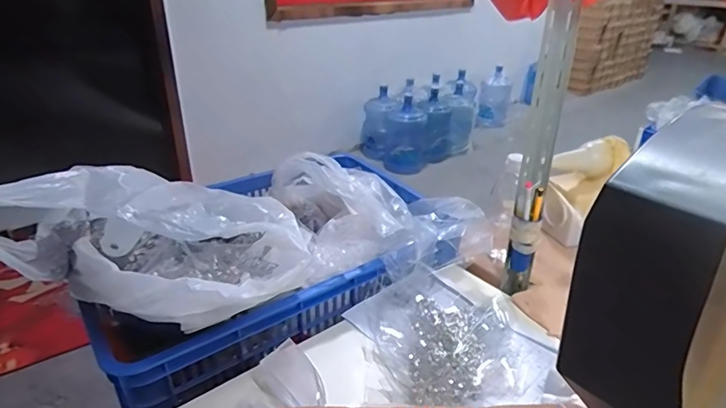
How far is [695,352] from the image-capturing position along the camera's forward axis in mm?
176

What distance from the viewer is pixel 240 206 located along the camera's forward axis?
73.0cm

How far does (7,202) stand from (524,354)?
0.699 meters

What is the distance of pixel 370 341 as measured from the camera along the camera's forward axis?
68.1 centimetres

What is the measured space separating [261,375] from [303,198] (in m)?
0.426

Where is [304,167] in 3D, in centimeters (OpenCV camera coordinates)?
(-12.0, -7.4, 99.3)

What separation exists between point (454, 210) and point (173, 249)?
18.08 inches

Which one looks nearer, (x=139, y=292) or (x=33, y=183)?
(x=139, y=292)

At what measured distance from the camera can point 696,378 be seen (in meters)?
0.181

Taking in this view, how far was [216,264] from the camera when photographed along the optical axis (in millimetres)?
640

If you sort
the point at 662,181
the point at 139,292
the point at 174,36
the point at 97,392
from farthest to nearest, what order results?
the point at 174,36, the point at 97,392, the point at 139,292, the point at 662,181

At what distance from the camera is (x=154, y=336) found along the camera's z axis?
67.5cm

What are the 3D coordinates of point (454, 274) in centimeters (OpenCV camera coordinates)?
(15.7, 12.2, 81.7)

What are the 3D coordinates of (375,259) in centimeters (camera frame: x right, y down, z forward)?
(2.0, 8.7, 74.8)

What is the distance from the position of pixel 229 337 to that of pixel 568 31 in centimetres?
60.7

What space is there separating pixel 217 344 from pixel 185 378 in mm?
69

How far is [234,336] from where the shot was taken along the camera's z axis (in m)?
0.631

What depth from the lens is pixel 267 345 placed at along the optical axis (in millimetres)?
701

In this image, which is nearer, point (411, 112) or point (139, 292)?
point (139, 292)

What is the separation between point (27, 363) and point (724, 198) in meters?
1.977

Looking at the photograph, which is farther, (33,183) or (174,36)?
(174,36)

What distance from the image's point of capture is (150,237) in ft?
2.108

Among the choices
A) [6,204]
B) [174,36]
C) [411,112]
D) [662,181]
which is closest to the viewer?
[662,181]
